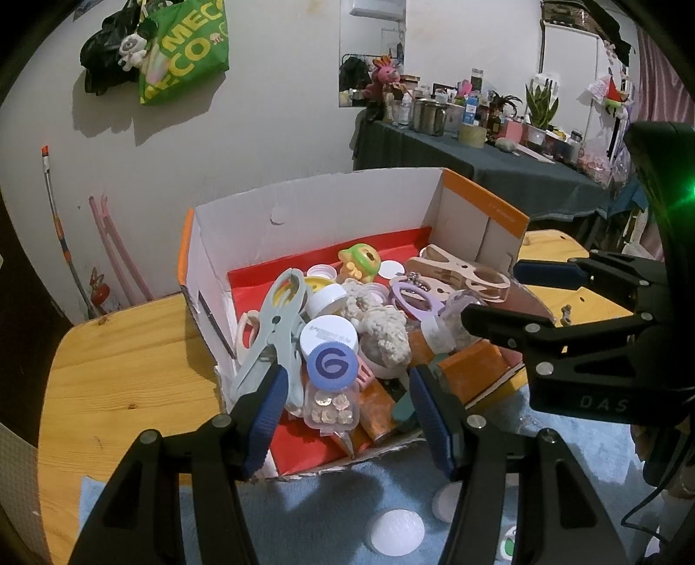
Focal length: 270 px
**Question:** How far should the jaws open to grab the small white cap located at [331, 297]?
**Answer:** The small white cap located at [331, 297]: about 0.7 inches.

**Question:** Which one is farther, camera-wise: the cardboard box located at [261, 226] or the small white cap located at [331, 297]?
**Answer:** Looks like the cardboard box.

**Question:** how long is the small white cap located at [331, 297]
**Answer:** About 1.2 inches, I think.

